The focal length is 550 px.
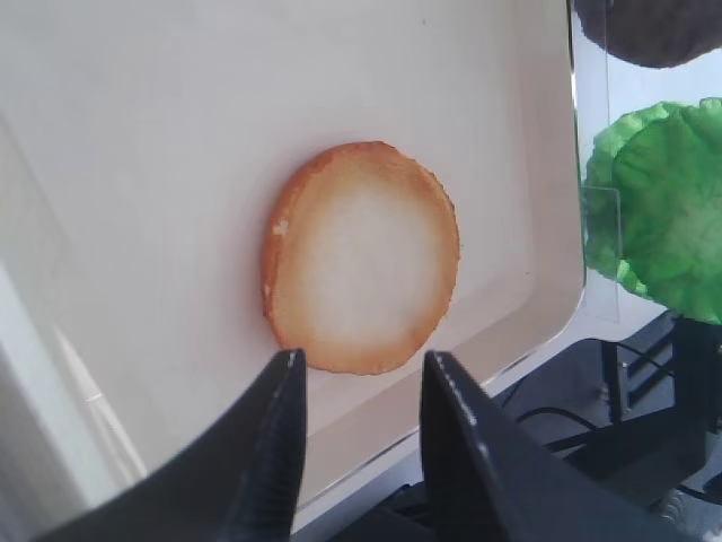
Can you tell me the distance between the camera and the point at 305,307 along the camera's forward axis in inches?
8.94

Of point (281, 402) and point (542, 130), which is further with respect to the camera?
point (542, 130)

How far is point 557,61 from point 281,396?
8.64 inches

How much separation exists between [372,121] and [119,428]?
0.498 feet

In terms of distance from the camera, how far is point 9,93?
0.161 metres

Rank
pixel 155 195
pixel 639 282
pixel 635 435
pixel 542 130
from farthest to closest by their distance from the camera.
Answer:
1. pixel 635 435
2. pixel 639 282
3. pixel 542 130
4. pixel 155 195

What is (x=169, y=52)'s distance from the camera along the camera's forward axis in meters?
0.182

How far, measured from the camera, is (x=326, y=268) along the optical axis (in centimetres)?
23.1

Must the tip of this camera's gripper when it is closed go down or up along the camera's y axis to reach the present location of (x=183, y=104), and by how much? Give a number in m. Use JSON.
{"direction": "up", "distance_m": 0.076}

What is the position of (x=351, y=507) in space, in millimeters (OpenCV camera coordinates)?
(-11, 264, 563)

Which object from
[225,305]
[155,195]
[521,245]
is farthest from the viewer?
[521,245]

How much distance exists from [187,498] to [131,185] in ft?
0.460

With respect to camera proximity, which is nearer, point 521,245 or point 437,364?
point 437,364

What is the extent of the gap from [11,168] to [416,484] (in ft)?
1.702

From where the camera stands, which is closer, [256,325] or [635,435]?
[256,325]

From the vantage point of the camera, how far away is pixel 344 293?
239 mm

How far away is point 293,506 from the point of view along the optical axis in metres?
0.104

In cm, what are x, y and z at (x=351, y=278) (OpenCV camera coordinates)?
(-0.5, 1.4, 23.9)

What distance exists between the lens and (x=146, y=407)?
0.668 feet

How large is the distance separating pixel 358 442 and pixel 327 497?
0.036 meters

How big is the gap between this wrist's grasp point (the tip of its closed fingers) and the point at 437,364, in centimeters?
2.0

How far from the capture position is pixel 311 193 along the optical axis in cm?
21.4

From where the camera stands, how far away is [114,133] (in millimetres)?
178

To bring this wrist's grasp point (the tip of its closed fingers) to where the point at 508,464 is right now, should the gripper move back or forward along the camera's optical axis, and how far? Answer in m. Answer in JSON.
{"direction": "back", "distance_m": 0.047}

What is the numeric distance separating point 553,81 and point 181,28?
16.7 cm

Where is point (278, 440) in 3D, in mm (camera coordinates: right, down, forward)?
(-13, 31, 88)

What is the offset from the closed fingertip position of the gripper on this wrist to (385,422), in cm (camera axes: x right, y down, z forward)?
(0.9, 5.3, 13.3)
